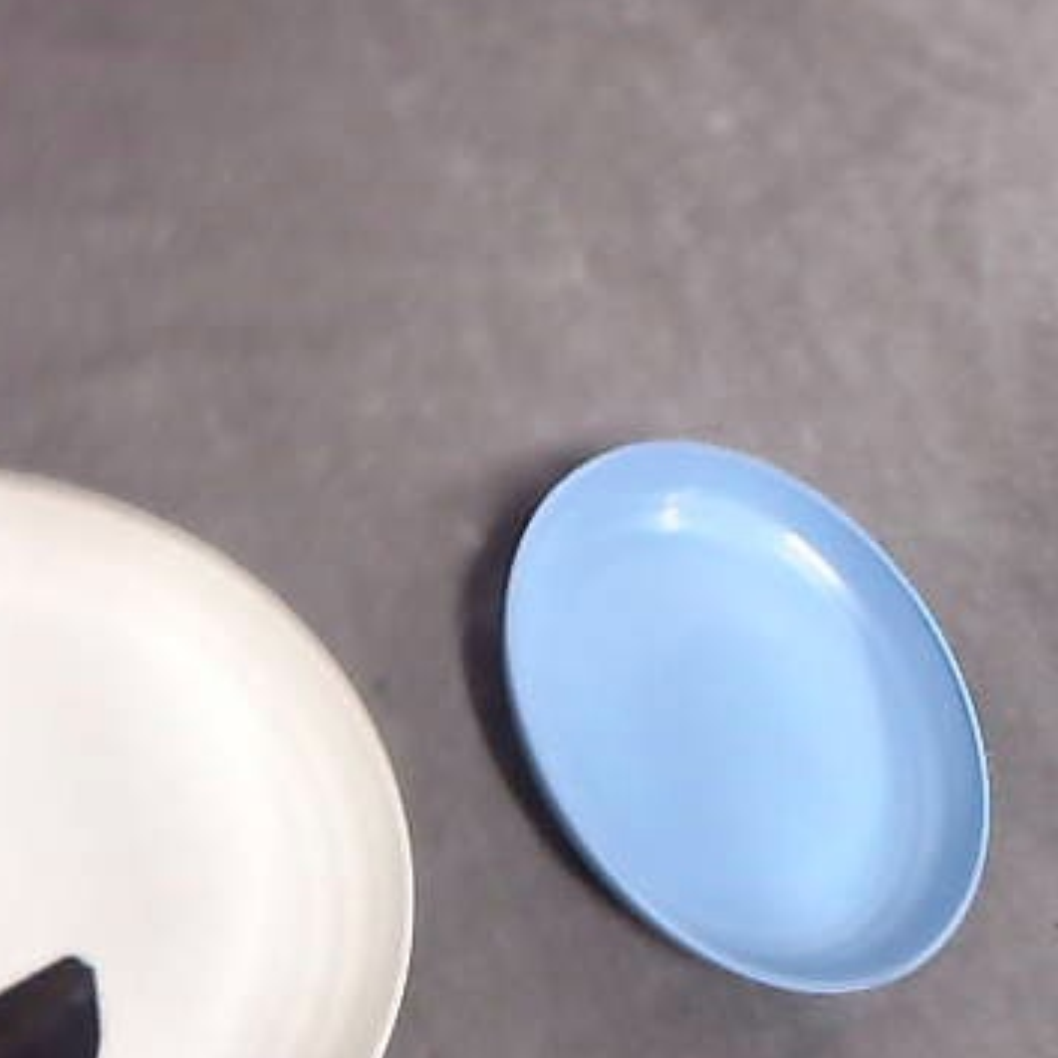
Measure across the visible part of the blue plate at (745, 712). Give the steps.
Actual size ≈ 19.5 cm
Opposite edges: (613, 453), (878, 982)
Size in the image = sqrt((878 - 613)^2 + (982 - 453)^2) = 592 px
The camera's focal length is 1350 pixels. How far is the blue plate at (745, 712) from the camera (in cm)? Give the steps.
Distance from the camera = focal length * actual size / size in the image = 1350 * 19.5 / 592 = 44.5 cm
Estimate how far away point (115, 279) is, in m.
0.42
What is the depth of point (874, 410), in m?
0.61
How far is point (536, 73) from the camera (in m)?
0.58
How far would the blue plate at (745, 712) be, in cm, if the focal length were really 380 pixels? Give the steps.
Distance from the camera = focal length * actual size / size in the image = 380 * 19.5 / 592 = 12.5 cm
